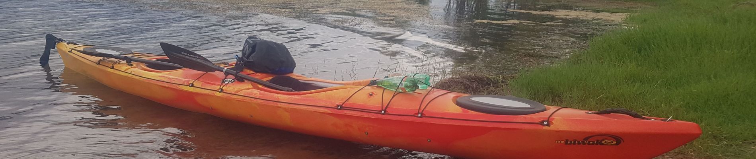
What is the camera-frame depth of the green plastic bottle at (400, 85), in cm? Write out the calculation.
Edge pixels: (375, 83), (418, 83)
Physical span across the view ≈ 30.1 cm
Apparent span = 418 - 375 = 43 px
Focal length ≈ 520 px
Distance = focal length * physical span / apparent span = 520 * 30.1 / 43 = 364.0 cm
